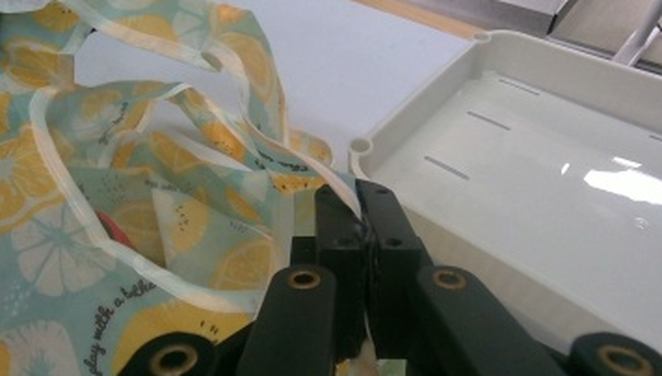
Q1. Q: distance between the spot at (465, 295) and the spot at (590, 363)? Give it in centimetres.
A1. roughly 1.9cm

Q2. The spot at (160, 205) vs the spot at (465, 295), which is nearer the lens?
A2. the spot at (465, 295)

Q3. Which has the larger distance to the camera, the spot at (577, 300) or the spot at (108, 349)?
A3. the spot at (577, 300)

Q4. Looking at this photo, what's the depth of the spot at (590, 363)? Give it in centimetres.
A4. roughly 5.4cm

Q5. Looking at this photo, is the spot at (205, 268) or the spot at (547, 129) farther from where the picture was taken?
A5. the spot at (547, 129)

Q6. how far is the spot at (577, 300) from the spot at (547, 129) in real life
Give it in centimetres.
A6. roughly 16.4cm

